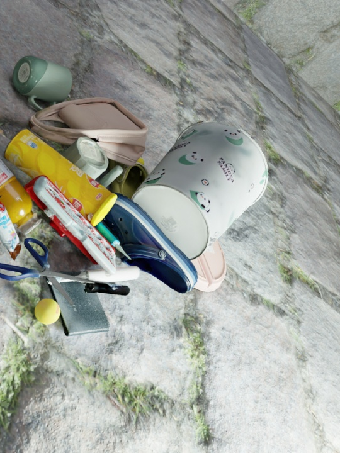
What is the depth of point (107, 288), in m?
1.027
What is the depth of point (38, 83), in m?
1.193
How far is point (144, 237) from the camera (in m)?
1.090
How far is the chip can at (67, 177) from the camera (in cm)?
105.7
